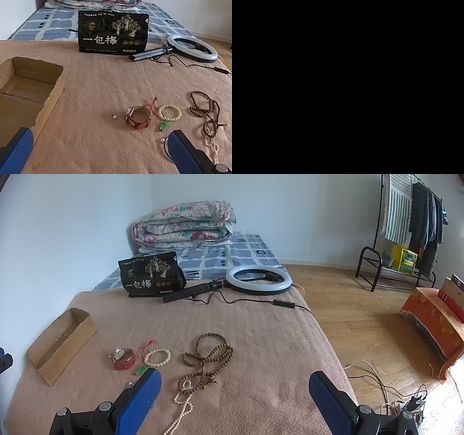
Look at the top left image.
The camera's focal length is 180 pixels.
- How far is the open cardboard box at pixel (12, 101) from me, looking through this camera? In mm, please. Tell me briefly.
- Estimated at 392 mm.
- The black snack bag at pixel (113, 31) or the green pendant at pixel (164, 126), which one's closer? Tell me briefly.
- The green pendant sits closer.
